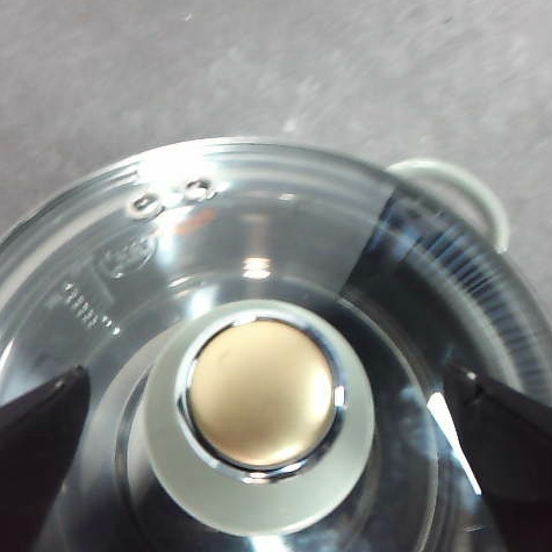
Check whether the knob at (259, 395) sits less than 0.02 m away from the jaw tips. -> yes
